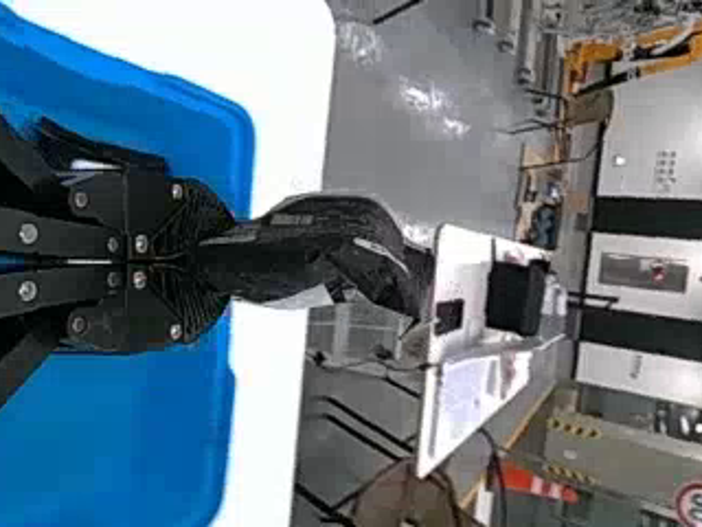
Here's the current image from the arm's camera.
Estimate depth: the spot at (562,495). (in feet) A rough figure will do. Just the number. 14
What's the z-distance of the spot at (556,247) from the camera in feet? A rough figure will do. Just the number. 18
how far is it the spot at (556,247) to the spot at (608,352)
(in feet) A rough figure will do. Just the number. 15
